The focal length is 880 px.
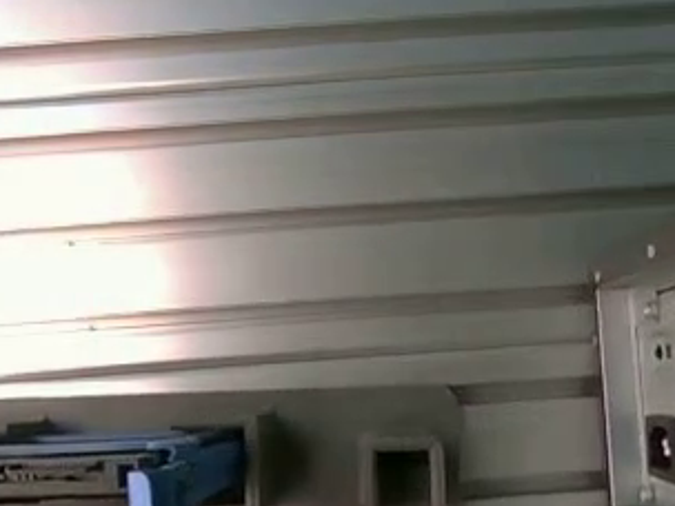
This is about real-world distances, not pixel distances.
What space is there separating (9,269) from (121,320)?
0.173 ft

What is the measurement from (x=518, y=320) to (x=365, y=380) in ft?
0.230

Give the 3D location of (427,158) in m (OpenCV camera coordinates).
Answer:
(0.039, -0.040, 0.382)

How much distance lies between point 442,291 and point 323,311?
0.052 meters

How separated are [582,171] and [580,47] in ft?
0.180

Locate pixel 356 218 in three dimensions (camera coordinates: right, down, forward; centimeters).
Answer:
(0.8, -1.4, 38.0)

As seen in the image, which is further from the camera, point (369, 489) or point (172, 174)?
point (172, 174)

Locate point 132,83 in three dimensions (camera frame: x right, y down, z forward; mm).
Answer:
(-88, -72, 393)

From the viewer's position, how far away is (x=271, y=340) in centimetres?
37.5

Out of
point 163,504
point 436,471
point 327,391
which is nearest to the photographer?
point 163,504

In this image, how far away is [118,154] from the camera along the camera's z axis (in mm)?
389

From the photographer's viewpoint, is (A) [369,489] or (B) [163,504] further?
(A) [369,489]

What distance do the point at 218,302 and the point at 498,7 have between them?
0.176 metres

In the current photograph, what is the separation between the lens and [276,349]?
374mm

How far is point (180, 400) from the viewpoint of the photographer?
1.212 feet

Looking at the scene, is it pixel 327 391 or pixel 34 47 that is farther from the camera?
pixel 34 47

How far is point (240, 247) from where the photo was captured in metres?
0.381

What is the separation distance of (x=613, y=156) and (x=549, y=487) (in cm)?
14.5

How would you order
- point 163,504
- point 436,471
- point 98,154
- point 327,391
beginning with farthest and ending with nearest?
point 98,154 → point 327,391 → point 436,471 → point 163,504

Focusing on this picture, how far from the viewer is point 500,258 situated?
1.228 feet

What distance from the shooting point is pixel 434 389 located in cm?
36.4

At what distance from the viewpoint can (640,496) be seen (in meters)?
0.339

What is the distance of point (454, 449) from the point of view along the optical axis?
14.17 inches
